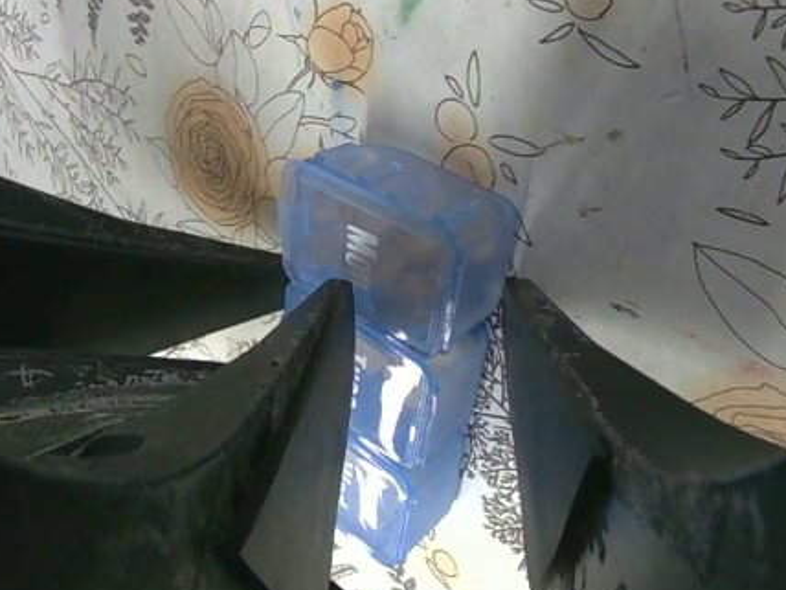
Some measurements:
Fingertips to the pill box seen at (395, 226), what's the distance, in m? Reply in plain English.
About 0.019 m straight-line.
